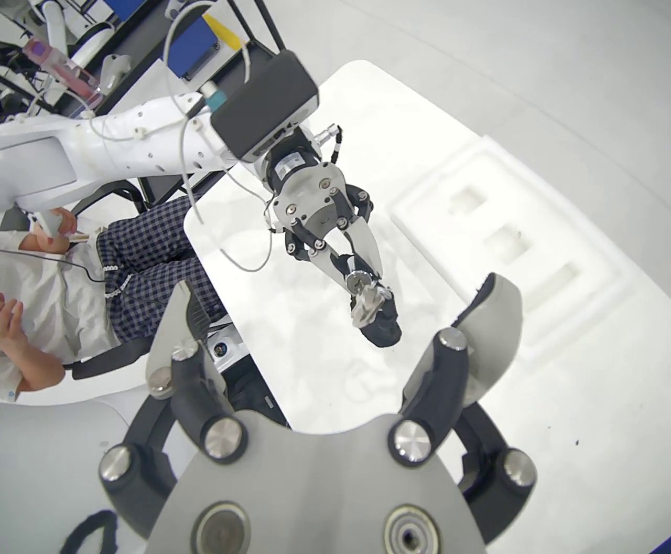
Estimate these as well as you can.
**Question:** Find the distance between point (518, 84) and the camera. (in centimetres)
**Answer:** 102.8

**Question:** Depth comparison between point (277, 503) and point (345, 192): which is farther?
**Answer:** point (345, 192)

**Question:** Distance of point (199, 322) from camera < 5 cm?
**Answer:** no

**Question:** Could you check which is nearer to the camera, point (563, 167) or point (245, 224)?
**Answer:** point (245, 224)

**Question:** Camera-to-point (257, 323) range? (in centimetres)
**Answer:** 51.0

